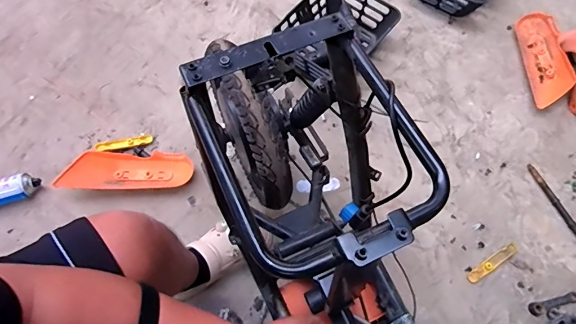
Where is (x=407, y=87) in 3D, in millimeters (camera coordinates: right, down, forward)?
(386, -243, 1260)

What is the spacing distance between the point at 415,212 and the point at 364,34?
103.1 cm

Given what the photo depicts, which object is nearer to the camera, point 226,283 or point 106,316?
point 106,316

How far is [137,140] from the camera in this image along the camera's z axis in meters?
1.15

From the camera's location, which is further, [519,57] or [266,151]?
[519,57]

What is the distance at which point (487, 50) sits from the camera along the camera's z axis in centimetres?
133.3

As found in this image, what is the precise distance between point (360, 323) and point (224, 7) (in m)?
1.19

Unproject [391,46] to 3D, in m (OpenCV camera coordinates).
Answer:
(0.358, -0.400, 1.343)

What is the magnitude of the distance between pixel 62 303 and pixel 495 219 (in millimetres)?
1051

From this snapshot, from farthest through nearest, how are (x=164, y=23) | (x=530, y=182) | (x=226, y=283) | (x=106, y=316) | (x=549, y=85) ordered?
(x=164, y=23)
(x=549, y=85)
(x=530, y=182)
(x=226, y=283)
(x=106, y=316)

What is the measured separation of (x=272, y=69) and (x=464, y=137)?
0.89 meters

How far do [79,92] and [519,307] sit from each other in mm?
1427

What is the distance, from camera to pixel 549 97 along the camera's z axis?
1.20 m

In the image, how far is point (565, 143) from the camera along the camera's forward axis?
1.19 m

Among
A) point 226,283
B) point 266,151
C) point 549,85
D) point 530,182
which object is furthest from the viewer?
point 549,85

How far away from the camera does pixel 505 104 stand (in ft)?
4.07

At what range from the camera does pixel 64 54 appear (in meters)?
1.33

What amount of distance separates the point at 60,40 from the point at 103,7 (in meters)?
0.20

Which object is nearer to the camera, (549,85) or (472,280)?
(472,280)

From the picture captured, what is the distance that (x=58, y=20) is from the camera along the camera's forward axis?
54.99 inches

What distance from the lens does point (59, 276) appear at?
37.3 cm

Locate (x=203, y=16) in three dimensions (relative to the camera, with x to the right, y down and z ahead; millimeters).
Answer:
(-312, -536, 1430)

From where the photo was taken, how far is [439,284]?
1.00 meters
